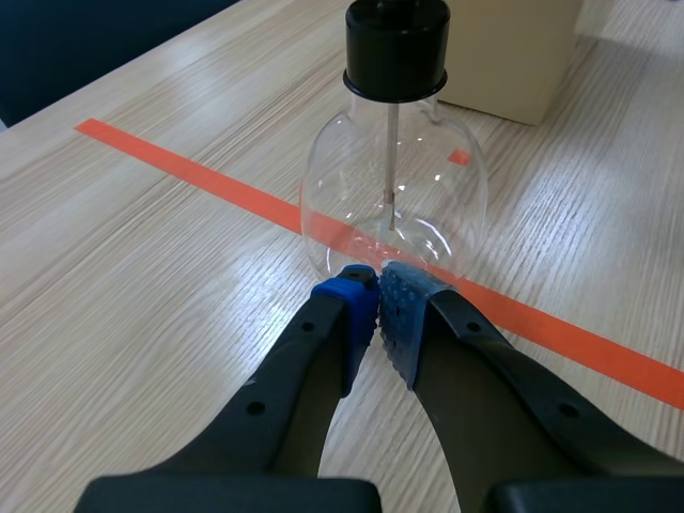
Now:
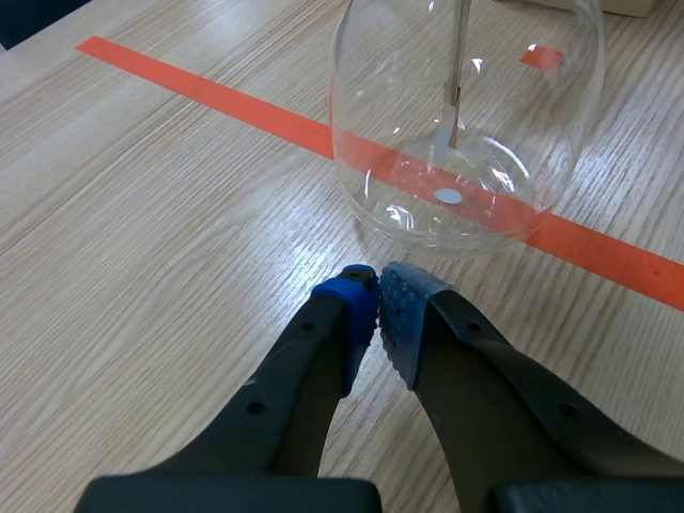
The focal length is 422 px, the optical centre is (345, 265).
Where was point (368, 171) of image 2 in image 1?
[329, 246]
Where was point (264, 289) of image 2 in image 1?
[247, 341]
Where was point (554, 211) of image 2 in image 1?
[468, 277]
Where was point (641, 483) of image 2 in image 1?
on the gripper
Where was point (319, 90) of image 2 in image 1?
[289, 175]
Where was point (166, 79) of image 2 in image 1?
[158, 160]
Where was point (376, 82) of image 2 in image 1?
[335, 170]
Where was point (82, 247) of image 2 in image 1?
[90, 307]
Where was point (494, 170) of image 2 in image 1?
[425, 245]
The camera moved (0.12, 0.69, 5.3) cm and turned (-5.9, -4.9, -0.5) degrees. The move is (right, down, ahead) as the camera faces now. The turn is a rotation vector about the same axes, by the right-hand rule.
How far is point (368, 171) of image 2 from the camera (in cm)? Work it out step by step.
In image 1: (329, 246)
Lens distortion: small
Corrected for the turn = (329, 246) rotated by (5.9, 4.9, 0.5) degrees = (366, 202)
Shift in y = 202 − 171 = 31 px
Pixels from centre = 202 − 265 = -63 px
Depth = (focal length × move down − pixels from centre × move ahead) ÷ shift = (422 × 0.69 − (-63) × 5.3) ÷ 31 = (291.18 − (-333.9)) ÷ 31 = 625.08 ÷ 31 = 20.2 cm
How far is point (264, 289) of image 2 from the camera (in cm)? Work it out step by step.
In image 1: (247, 341)
Lens distortion: small
Corrected for the turn = (247, 341) rotated by (5.9, 4.9, 0.5) degrees = (285, 295)
Shift in x = 285 − 264 = 21 px
Pixels from centre = 285 − 345 = -60 px
Depth = (focal length × move right − pixels from centre × move ahead) ÷ shift = (422 × 0.12 − (-60) × 5.3) ÷ 21 = (50.64 − (-318)) ÷ 21 = 368.64 ÷ 21 = 17.6 cm
